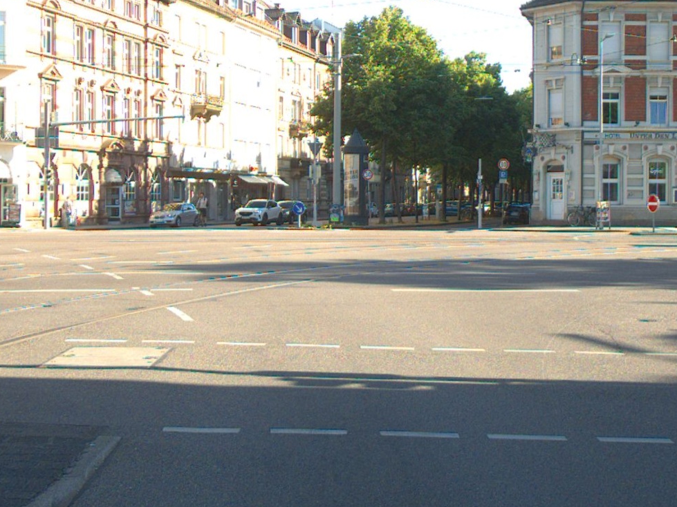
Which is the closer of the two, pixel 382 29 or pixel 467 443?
pixel 467 443

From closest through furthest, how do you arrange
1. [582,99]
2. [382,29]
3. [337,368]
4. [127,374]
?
[127,374]
[337,368]
[582,99]
[382,29]

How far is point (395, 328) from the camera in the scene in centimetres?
1214

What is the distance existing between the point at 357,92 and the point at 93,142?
631 inches

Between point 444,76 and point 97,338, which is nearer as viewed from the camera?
point 97,338

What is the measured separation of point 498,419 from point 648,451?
114cm

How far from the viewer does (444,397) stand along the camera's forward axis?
27.1ft

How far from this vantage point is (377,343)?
436 inches

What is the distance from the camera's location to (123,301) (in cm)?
1472

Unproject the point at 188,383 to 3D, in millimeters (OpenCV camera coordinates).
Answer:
(-1145, 942, 8594)

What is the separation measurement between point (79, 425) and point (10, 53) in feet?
178

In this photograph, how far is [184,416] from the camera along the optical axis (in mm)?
7512

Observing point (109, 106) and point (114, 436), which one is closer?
point (114, 436)

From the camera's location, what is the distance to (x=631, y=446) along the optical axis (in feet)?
22.5

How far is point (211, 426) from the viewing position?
280 inches

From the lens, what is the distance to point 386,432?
713cm

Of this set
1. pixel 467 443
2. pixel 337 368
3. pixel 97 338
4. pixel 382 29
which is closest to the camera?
pixel 467 443

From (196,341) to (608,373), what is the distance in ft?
12.6

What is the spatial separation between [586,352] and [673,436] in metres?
3.52

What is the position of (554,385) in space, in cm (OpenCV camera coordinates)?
(170, 99, 883)

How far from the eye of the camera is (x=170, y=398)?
808cm

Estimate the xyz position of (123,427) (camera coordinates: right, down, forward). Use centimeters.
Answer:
(-135, 104, 708)

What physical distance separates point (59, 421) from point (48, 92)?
187 feet
